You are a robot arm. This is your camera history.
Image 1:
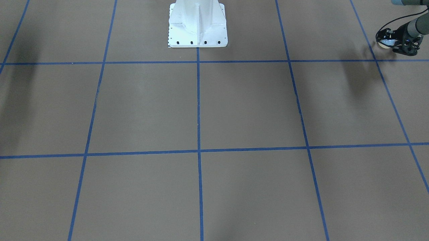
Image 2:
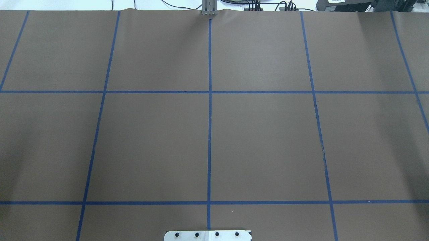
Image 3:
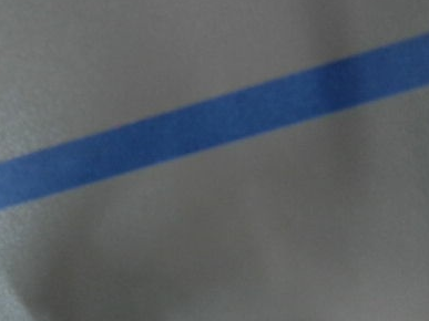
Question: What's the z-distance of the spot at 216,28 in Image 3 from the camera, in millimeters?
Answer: 106

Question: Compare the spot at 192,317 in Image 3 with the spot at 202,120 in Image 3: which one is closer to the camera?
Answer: spot at 202,120 in Image 3

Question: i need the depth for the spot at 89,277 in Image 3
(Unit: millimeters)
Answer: 131

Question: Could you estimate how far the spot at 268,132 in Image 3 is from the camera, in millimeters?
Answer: 115

